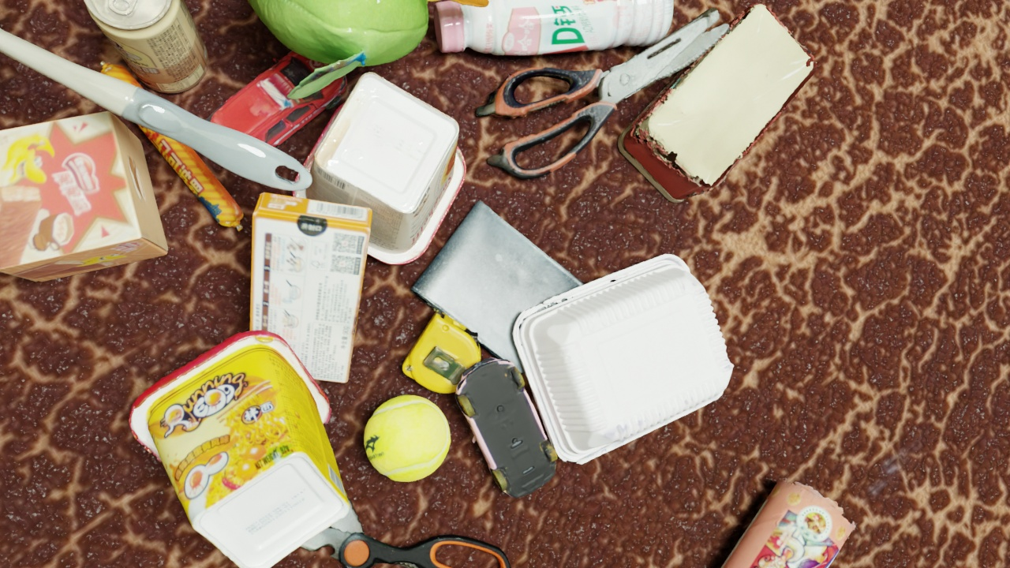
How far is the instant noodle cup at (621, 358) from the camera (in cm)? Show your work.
Opposite edges: (532, 394), (717, 321)
Physical span ≈ 16.3 cm
Span in pixels = sqrt((717 - 532)^2 + (394 - 321)^2) = 199 px
Focal length ≈ 720 px
Depth = focal length * physical span / span in pixels = 720 * 16.3 / 199 = 59.0 cm
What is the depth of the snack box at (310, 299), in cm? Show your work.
Opposite edges: (315, 199), (316, 380)
Physical span ≈ 12.9 cm
Span in pixels = sqrt((316 - 315)^2 + (380 - 199)^2) = 181 px
Depth = focal length * physical span / span in pixels = 720 * 12.9 / 181 = 51.3 cm
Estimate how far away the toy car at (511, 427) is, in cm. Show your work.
Opposite edges: (478, 362), (538, 488)
Physical span ≈ 11.2 cm
Span in pixels = sqrt((538 - 478)^2 + (488 - 362)^2) = 140 px
Depth = focal length * physical span / span in pixels = 720 * 11.2 / 140 = 57.6 cm
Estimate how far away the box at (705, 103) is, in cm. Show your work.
Opposite edges: (648, 181), (793, 36)
Physical span ≈ 17.8 cm
Span in pixels = sqrt((793 - 648)^2 + (181 - 36)^2) = 205 px
Depth = focal length * physical span / span in pixels = 720 * 17.8 / 205 = 62.5 cm
